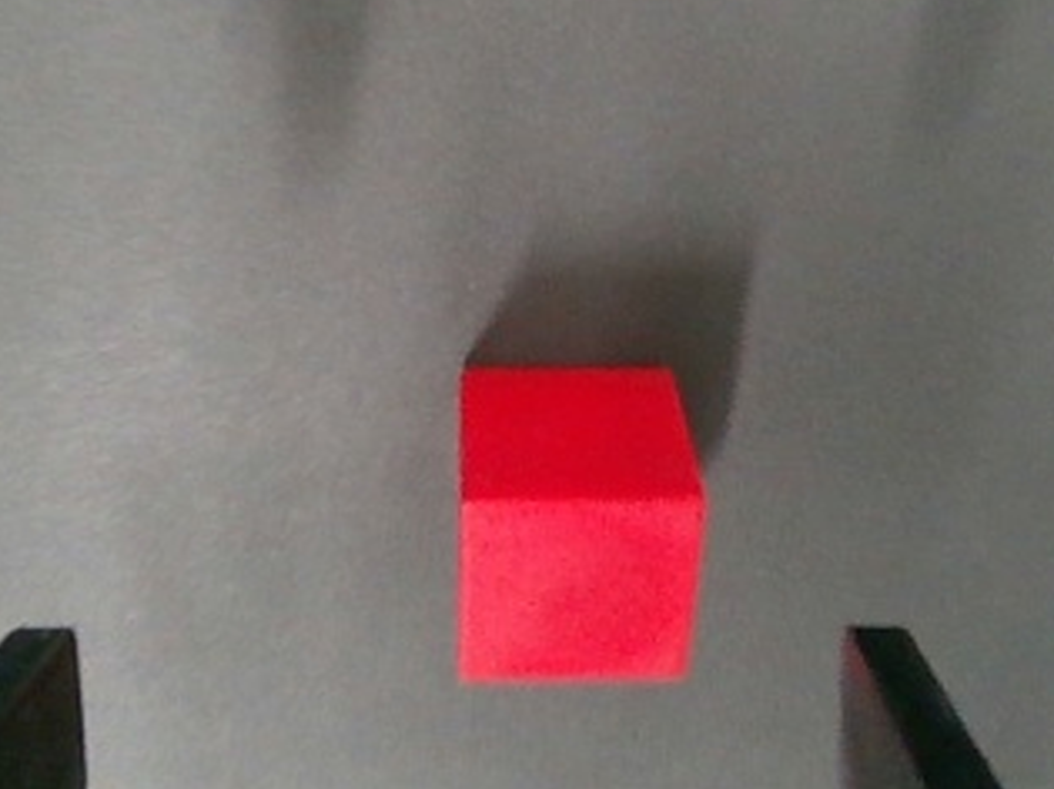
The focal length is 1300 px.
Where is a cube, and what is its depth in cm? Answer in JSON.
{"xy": [580, 526], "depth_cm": 17.9}
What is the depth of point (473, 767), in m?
0.245
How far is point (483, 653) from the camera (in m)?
0.186
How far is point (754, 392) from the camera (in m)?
0.219
